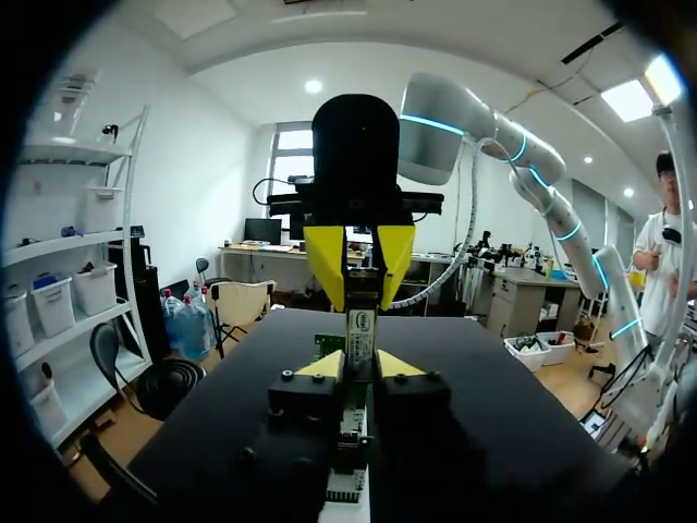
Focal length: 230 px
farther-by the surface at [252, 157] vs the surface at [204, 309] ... 1.50 meters
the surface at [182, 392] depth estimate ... 0.48 meters
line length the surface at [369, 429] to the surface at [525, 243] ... 3.45 meters
